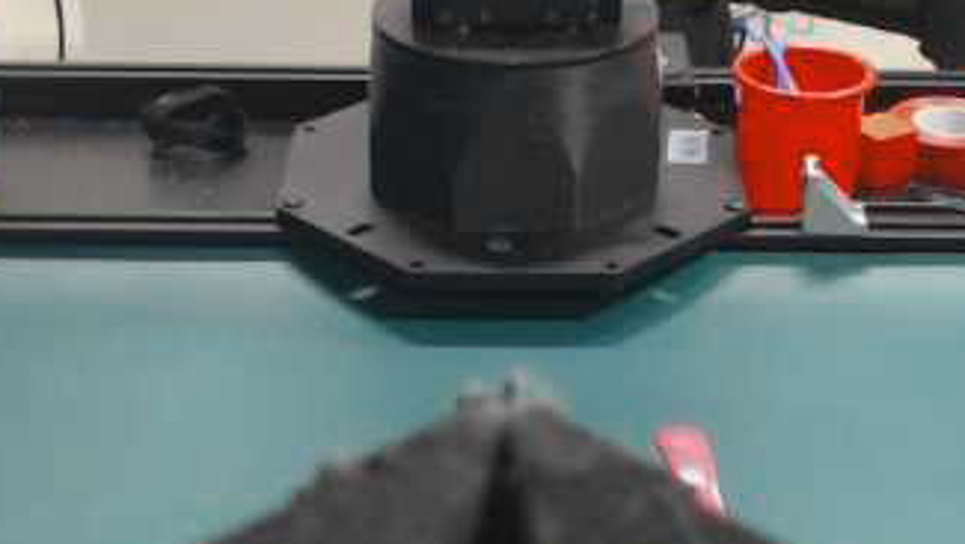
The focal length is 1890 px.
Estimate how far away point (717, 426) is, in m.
0.67
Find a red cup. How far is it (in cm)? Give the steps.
Pixel: (803, 123)
Edge pixels: (740, 132), (859, 132)
Size in the image = 859 - 740 = 119 px
Real size ≈ 5.1 cm
Depth = focal length × real size / size in the image = 1890 × 5.1 / 119 = 81.0 cm
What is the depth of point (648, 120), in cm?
74.6
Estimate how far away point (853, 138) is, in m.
0.81
